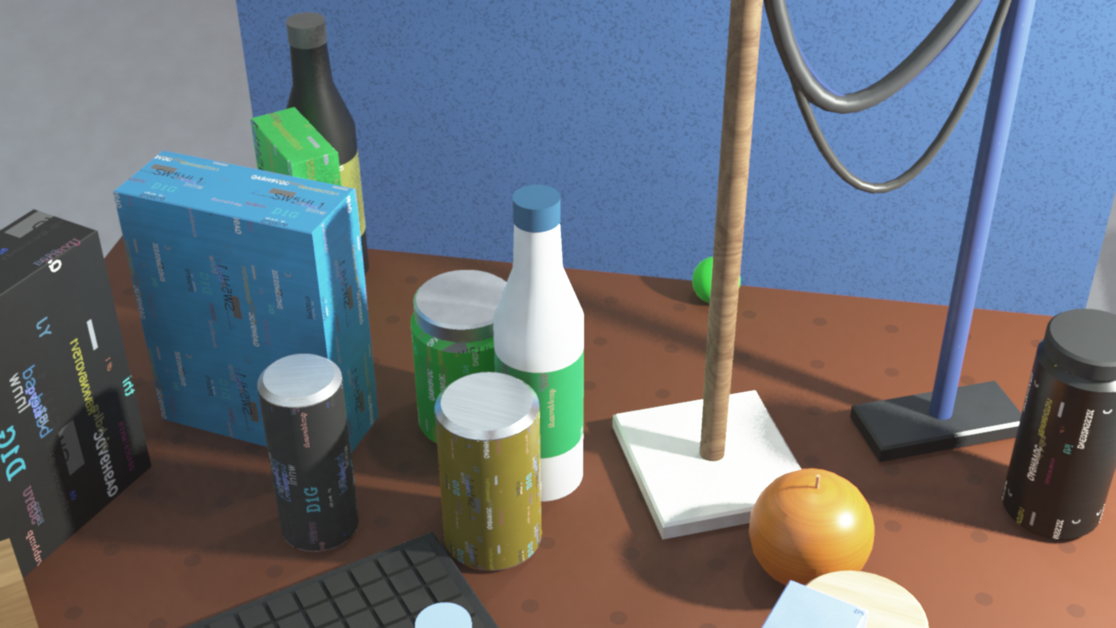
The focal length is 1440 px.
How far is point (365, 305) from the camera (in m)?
1.020
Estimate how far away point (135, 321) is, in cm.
118.6
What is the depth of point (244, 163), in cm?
282.6
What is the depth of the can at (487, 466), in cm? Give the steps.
True size ≈ 13.2 cm
Opposite edges: (486, 372), (490, 570)
Apparent size = √((490 − 486)² + (570 − 372)²) = 198 px
Distance from the camera = focal length × true size / apparent size = 1440 × 13.2 / 198 = 96.0 cm
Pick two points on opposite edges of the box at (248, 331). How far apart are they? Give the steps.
True size ≈ 21.0 cm
Opposite edges: (231, 164), (260, 444)
Apparent size = √((260 − 231)² + (444 − 164)²) = 281 px
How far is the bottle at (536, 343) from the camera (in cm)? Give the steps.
True size ≈ 5.8 cm
Opposite edges: (494, 343), (583, 343)
Apparent size = 583 − 494 = 89 px
Distance from the camera = focal length × true size / apparent size = 1440 × 5.8 / 89 = 93.8 cm
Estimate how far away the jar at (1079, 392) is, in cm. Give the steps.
True size ≈ 15.9 cm
Opposite edges: (1045, 537), (1099, 310)
Apparent size = √((1099 − 1045)² + (537 − 310)²) = 233 px
Distance from the camera = focal length × true size / apparent size = 1440 × 15.9 / 233 = 98.3 cm
